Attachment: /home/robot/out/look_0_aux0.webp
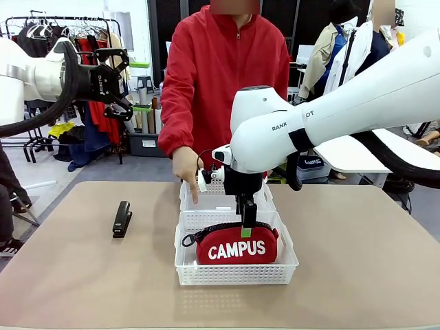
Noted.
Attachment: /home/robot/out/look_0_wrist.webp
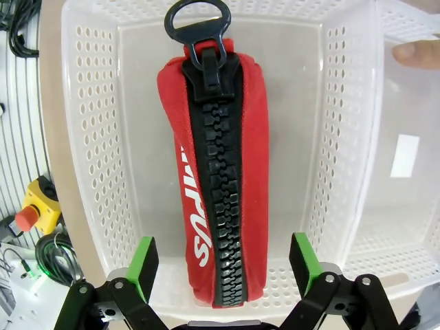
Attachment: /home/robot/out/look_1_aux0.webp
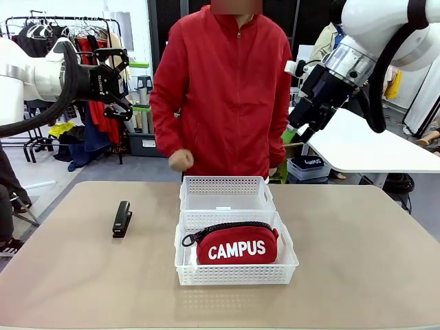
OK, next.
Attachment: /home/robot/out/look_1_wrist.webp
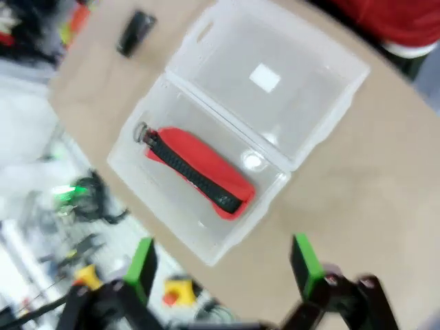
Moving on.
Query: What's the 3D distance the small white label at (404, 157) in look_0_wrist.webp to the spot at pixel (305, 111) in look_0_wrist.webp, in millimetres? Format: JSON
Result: {"estimate_mm": 137}
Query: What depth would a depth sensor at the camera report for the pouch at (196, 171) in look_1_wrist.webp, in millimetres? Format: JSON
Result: {"estimate_mm": 383}
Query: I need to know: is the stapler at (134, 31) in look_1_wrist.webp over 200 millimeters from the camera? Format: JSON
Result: {"estimate": true}
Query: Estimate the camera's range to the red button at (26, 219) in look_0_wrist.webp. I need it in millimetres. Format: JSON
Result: {"estimate_mm": 322}
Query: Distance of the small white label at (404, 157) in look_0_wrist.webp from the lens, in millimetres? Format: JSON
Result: {"estimate_mm": 229}
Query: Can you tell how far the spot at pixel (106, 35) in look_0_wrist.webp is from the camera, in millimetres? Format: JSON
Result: {"estimate_mm": 174}
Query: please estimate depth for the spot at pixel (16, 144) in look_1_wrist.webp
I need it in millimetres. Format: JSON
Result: {"estimate_mm": 1426}
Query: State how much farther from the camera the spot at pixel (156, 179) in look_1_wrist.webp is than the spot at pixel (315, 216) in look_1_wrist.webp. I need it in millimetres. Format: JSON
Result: {"estimate_mm": 96}
